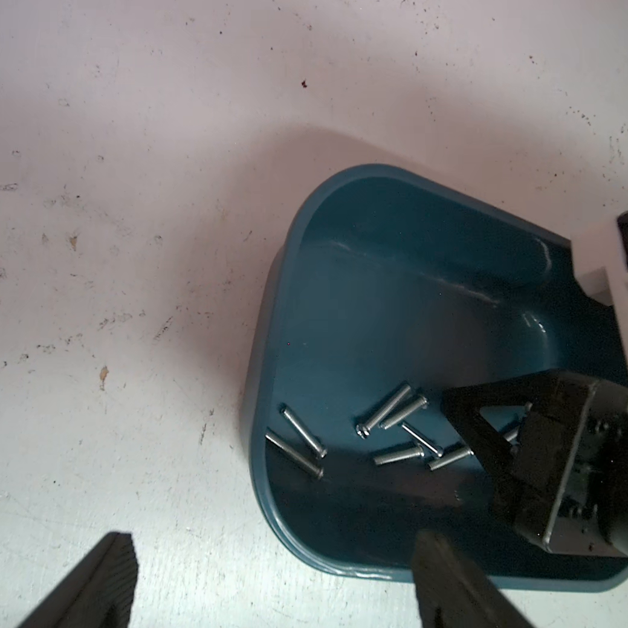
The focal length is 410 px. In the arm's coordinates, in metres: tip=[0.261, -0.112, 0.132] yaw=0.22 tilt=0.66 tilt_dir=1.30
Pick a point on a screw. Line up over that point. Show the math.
Screw: at (364, 428)
Spot straight below the gripper: (191, 456)
Gap right in the picture: about 0.098 m
Gap up in the picture: about 0.010 m
Picture right, in the arm's axes = (cos(yaw), sin(yaw)) = (cos(0.22), sin(0.22)) = (0.976, 0.218)
Picture up, in the arm's axes = (-sin(yaw), cos(yaw)) = (-0.218, 0.976)
Move = gap right * picture right + gap up * picture up = 0.098 * (0.976, 0.218) + 0.010 * (-0.218, 0.976) = (0.093, 0.031) m
Goal = tip + move = (0.261, -0.112) + (0.093, 0.031) = (0.354, -0.081) m
Distance to move = sqrt(0.093^2 + 0.031^2) = 0.098 m
Already lined up (within 0.02 m)? 0.098 >= 0.02, so no
